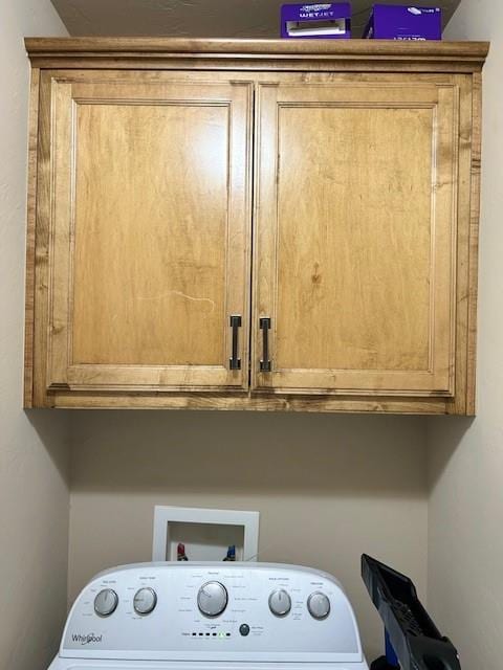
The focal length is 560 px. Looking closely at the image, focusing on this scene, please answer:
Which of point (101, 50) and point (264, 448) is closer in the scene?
point (101, 50)

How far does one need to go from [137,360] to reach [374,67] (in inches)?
33.8

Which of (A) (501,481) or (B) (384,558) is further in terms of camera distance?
(B) (384,558)

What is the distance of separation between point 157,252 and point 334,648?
94 cm

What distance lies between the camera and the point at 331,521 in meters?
1.63

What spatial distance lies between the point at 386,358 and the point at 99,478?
92cm

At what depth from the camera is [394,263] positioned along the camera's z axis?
4.18ft

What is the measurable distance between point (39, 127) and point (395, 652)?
4.49 ft

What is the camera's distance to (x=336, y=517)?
5.36 feet

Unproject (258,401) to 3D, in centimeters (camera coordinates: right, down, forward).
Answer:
(2, 15, 130)

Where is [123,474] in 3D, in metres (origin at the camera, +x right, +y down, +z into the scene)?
(-0.38, 0.41, 1.65)

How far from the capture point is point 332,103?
1277mm

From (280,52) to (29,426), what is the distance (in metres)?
1.03

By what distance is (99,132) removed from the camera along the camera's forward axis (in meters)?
1.28

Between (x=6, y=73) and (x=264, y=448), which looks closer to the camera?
(x=6, y=73)

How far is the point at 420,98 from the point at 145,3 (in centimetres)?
71

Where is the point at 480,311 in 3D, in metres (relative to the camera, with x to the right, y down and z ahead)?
(0.51, -0.05, 1.25)

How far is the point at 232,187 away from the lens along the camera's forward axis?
4.20ft

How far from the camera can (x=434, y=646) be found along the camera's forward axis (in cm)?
94

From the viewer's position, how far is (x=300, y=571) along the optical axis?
1286 mm

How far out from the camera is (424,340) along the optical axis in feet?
4.18
